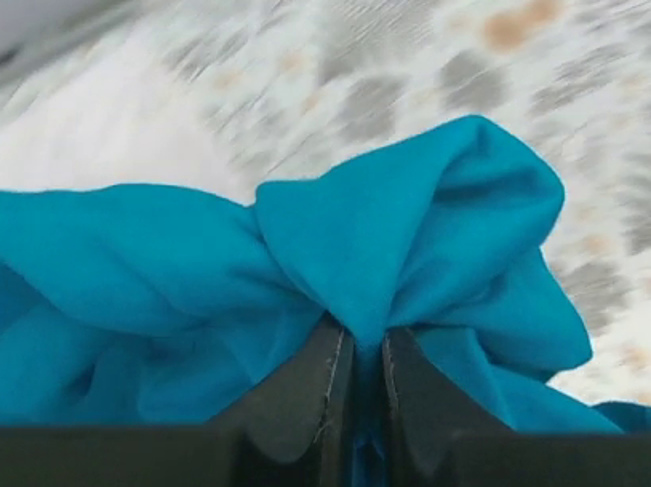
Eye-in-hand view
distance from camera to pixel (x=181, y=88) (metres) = 0.56
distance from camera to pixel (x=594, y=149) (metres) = 0.52
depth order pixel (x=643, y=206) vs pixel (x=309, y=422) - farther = pixel (x=643, y=206)
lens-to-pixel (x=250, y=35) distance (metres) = 0.57
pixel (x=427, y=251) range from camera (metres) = 0.14
